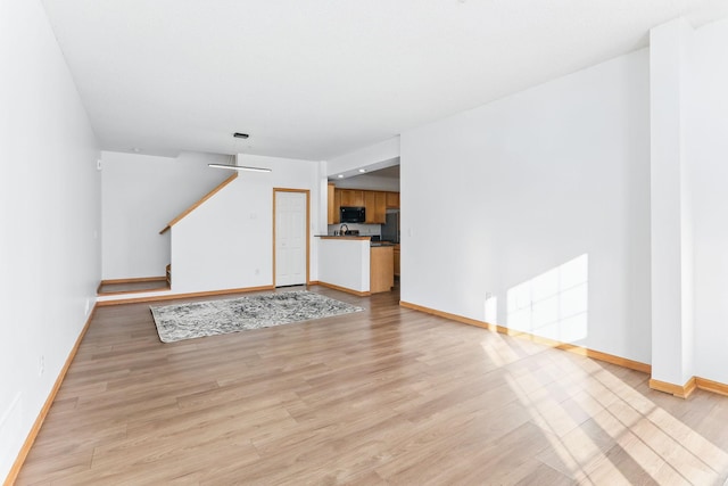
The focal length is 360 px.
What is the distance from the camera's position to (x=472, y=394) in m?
2.62

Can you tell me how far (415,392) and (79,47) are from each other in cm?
377

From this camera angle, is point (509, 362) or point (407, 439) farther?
point (509, 362)

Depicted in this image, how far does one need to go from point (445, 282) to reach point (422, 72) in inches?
102

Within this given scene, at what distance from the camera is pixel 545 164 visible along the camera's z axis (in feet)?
12.1

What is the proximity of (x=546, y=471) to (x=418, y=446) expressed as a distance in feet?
2.08

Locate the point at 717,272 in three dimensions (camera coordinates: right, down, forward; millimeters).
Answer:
(2586, 217, 2672)

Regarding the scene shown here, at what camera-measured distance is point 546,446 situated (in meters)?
1.99

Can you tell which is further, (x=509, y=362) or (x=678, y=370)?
(x=509, y=362)

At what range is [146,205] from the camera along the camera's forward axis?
7.38 metres

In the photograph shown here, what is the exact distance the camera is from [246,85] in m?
3.70

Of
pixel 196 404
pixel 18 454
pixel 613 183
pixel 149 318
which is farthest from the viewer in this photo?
pixel 149 318

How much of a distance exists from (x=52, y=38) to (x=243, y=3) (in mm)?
1545

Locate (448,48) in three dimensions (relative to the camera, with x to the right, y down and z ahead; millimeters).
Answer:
(686, -1574, 2953)

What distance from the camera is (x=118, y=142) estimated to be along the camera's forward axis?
20.3ft

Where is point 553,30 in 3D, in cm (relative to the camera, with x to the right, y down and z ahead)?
(140, -158, 271)

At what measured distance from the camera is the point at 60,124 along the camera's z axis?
3.01 metres

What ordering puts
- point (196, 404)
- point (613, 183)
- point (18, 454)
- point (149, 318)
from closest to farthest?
point (18, 454) → point (196, 404) → point (613, 183) → point (149, 318)

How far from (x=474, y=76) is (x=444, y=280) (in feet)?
8.13

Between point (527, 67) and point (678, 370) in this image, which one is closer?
point (678, 370)

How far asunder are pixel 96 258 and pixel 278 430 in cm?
527

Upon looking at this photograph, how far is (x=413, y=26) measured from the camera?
8.68 ft

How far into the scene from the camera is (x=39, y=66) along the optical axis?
2.36 meters
